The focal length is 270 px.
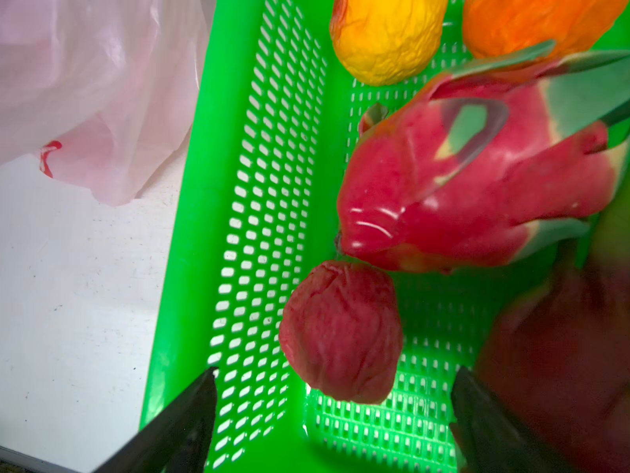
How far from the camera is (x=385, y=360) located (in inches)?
4.96

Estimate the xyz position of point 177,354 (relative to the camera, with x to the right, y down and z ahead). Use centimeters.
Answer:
(-5.5, 4.5, 11.3)

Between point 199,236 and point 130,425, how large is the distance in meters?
0.208

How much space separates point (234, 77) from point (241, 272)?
88 millimetres

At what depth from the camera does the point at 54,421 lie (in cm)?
25.4

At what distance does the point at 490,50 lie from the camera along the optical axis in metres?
0.138

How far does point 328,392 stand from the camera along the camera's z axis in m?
0.122

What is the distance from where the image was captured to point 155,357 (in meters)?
0.113

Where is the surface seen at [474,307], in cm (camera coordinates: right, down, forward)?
(10.3, 4.2, 16.2)

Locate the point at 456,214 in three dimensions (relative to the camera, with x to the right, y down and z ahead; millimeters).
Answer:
(55, -8, 97)

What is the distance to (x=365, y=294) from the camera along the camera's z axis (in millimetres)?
130

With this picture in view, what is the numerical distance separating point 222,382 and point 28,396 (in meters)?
0.263

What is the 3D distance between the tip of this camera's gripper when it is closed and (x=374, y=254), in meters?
0.050

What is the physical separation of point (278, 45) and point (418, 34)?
0.080 m

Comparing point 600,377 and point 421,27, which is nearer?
point 600,377

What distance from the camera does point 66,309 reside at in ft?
0.878

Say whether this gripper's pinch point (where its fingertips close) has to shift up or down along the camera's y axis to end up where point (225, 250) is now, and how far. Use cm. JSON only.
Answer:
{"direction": "up", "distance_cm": 4.3}

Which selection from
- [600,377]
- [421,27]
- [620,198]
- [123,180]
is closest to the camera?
[600,377]

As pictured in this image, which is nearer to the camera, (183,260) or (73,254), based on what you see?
(183,260)

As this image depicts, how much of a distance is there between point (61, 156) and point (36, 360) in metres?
0.180

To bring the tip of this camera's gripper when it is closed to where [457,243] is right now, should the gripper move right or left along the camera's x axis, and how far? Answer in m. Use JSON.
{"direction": "right", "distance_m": 0.052}

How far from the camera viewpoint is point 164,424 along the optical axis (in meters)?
0.073

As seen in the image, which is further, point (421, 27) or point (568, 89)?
point (421, 27)

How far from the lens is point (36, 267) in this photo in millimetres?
286

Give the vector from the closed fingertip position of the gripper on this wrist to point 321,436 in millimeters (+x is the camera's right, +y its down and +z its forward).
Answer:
(-2, 79, 88)

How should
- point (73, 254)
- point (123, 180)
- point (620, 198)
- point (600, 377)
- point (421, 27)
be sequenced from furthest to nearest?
point (73, 254), point (123, 180), point (421, 27), point (620, 198), point (600, 377)

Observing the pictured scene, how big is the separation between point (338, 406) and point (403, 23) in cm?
22.5
